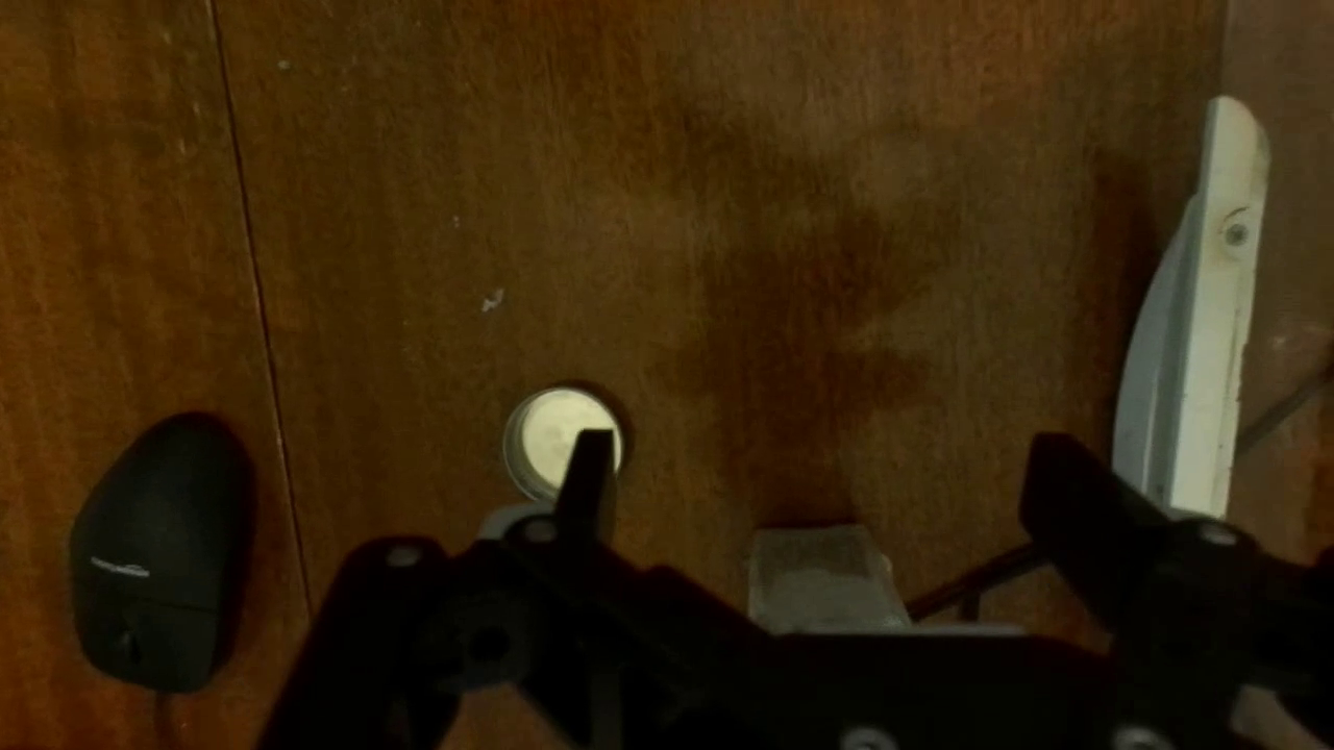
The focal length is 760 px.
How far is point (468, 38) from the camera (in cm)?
26.9
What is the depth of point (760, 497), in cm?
27.7
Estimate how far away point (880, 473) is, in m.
0.272
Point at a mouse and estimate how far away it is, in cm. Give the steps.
Location: (159, 534)
Edges: (137, 683), (179, 415)
Size in the image = √((179 − 137)² + (683 − 415)²) = 271 px
True size ≈ 10.4 cm
Depth = focal length × true size / size in the image = 760 × 10.4 / 271 = 29.2 cm
